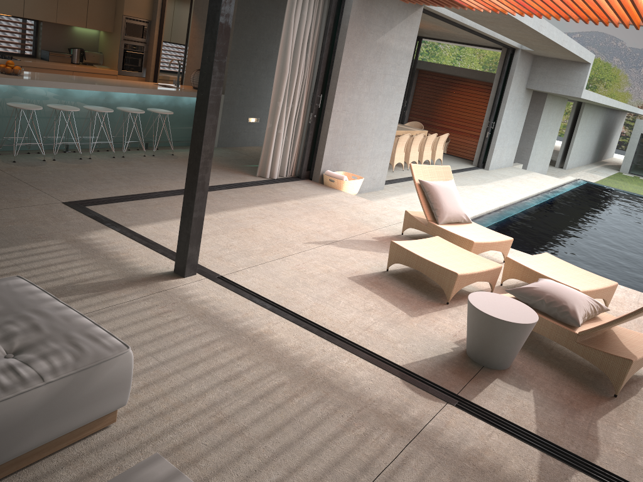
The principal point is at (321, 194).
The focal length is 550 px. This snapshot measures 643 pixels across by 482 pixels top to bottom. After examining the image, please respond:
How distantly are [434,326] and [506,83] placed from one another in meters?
12.0

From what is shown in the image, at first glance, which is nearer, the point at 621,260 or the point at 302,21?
the point at 302,21

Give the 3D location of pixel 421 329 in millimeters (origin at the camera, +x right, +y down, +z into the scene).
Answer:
(746, 1004, 4135)

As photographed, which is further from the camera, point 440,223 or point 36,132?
point 36,132

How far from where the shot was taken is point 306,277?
468cm

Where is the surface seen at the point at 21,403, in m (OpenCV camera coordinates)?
(-1.11, 0.78, 2.05)

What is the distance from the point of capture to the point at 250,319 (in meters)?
3.75

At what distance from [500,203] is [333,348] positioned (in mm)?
8244

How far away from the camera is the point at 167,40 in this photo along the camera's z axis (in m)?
10.8

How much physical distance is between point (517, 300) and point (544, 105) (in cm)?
1573

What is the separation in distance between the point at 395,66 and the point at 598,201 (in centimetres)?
732

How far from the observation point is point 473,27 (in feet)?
37.8

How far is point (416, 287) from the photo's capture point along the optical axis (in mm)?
4942

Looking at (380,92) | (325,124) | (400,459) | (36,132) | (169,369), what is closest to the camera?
(400,459)

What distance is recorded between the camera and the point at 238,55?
364 inches

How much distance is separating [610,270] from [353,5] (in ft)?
17.0

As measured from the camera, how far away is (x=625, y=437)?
324 centimetres

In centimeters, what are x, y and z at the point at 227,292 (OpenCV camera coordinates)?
(-69, 72, 409)

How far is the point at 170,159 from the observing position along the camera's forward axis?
25.9 ft

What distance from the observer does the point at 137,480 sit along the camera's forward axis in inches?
76.2

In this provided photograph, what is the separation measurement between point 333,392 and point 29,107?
5.25 metres

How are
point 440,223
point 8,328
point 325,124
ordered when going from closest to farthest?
1. point 8,328
2. point 440,223
3. point 325,124

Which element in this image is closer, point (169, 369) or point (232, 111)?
point (169, 369)
